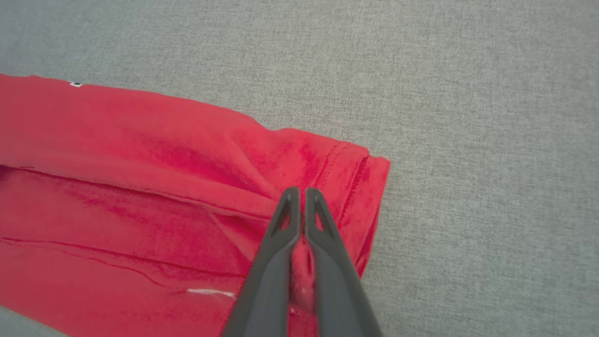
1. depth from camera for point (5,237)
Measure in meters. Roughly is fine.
It's about 0.19 m away.
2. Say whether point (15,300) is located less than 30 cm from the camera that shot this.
Yep.
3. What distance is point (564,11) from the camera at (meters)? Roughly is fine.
The depth is 0.18 m.
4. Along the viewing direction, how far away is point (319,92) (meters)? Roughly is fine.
The camera is 0.18 m from point (319,92).
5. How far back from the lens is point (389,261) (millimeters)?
Roughly 145 mm.
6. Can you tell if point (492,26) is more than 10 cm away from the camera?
Yep.
